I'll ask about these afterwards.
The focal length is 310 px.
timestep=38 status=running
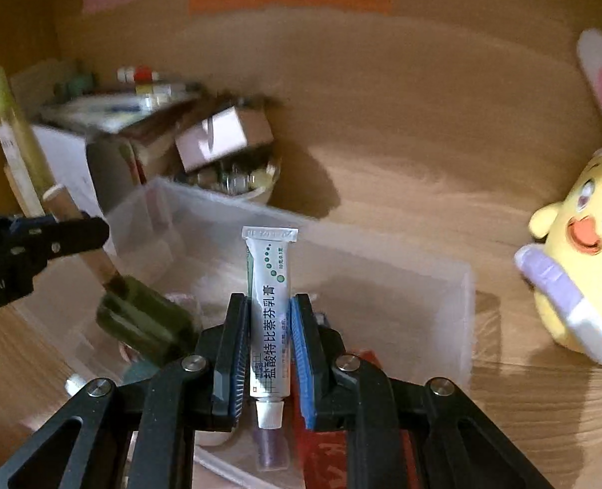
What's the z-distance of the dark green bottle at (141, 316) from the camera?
Around 0.166 m.

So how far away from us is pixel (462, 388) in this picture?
Roughly 0.123 m from the viewpoint.

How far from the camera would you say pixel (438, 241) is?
Estimated at 0.318 m.

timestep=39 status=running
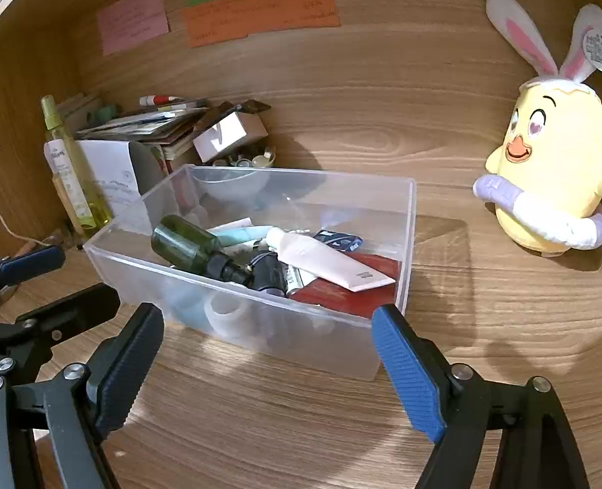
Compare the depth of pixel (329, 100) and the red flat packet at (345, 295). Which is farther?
Pixel (329, 100) is more distant.

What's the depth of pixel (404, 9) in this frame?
Somewhere near 0.262 m.

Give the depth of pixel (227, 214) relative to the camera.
Depth: 0.361 m.

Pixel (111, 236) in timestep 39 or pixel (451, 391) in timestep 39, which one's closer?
Pixel (451, 391) in timestep 39 is in front.

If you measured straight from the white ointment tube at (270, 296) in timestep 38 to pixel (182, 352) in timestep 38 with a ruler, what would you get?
They're about 0.087 m apart.

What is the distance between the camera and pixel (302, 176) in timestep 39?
About 0.290 m.

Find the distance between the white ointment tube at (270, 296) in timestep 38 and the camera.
0.120 m from the camera.

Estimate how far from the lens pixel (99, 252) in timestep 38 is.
It's 0.155 m away.

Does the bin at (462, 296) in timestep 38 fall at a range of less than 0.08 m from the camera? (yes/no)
no

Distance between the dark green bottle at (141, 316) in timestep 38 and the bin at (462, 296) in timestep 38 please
Straight line: 0.197 m.

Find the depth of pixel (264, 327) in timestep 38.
It's roughly 0.114 m from the lens.

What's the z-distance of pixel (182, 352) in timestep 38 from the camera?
Pixel (182, 352) in timestep 38 sits about 0.167 m away.

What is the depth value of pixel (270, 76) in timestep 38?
Somewhere near 0.274 m.

